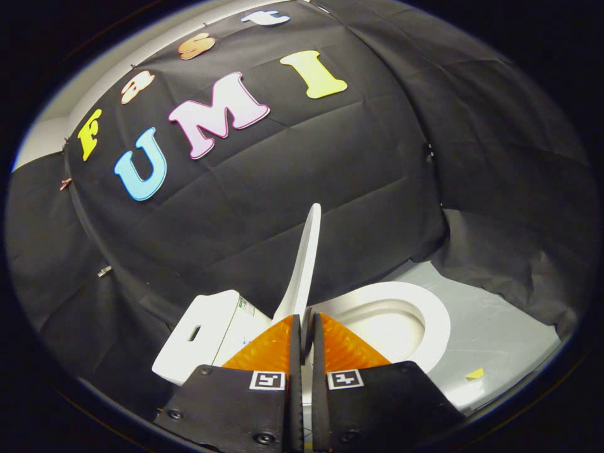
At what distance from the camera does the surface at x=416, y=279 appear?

108.1 centimetres.

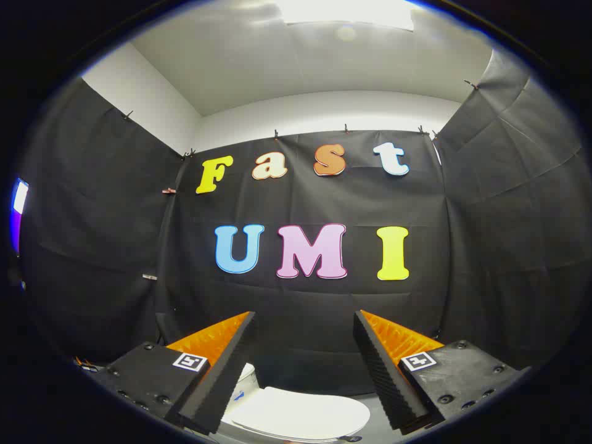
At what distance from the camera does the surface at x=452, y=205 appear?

85.6 centimetres.

